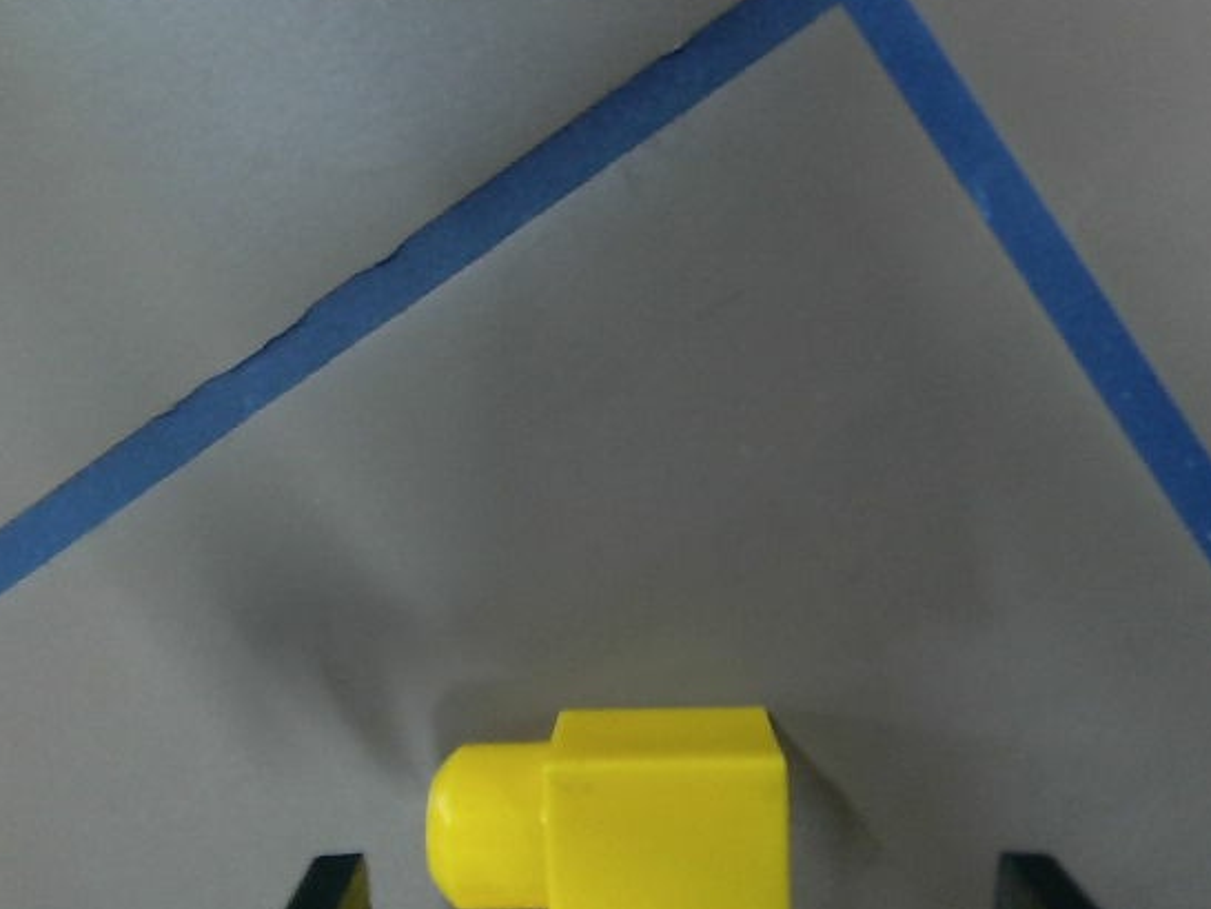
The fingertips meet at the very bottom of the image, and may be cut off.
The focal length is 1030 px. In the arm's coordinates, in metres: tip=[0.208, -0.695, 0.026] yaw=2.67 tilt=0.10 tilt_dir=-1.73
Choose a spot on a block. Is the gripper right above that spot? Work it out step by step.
Block: pixel (637, 856)
Spot straight below the gripper: (688, 871)
Gap right in the image ≈ -0.007 m
Gap up in the image ≈ 0.003 m
Image right, in the arm's axes = (cos(yaw), sin(yaw)) = (cos(2.67), sin(2.67)) = (-0.891, 0.454)
Image up, in the arm's axes = (-sin(yaw), cos(yaw)) = (-0.454, -0.891)
Move = gap right × image right + gap up × image up = -0.007 × (-0.891, 0.454) + 0.003 × (-0.454, -0.891) = (0.005, -0.006) m
New position = tip + move = (0.208, -0.695) + (0.005, -0.006) = (0.213, -0.701) m
Distance to move = √(0.005² + (-0.006)²) = 0.008 m
Lined up (within 0.02 m)? 0.008 < 0.02, so yes
